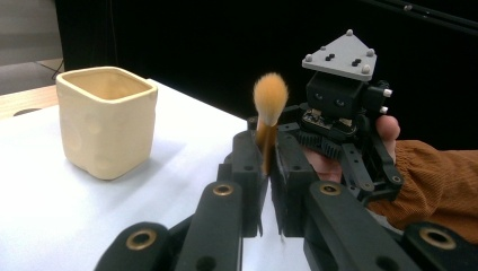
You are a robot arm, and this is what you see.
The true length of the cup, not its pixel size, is fourteen centimetres.
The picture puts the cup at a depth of twenty-five centimetres.
